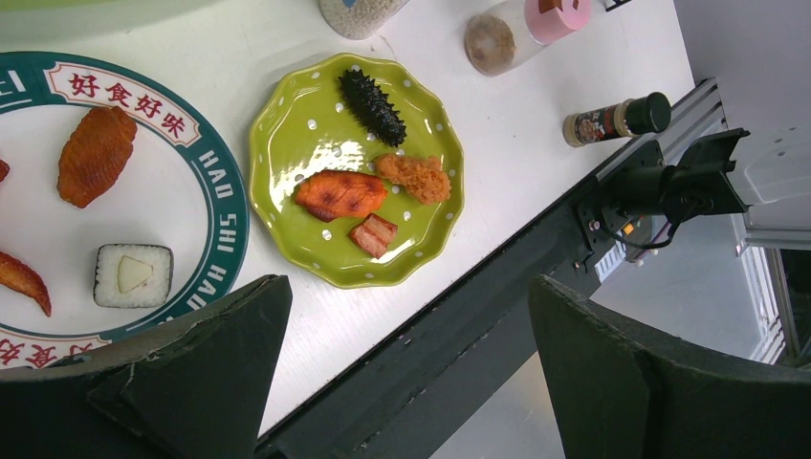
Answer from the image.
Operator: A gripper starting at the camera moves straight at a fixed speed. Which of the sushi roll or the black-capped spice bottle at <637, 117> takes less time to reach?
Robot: The sushi roll
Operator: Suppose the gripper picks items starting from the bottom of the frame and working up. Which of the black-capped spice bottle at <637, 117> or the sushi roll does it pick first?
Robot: The sushi roll
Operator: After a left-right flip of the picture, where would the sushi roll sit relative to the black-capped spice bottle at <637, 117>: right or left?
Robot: Right
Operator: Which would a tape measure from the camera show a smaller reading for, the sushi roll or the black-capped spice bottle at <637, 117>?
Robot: The sushi roll
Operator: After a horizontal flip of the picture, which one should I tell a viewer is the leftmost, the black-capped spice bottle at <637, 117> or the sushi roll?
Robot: The black-capped spice bottle
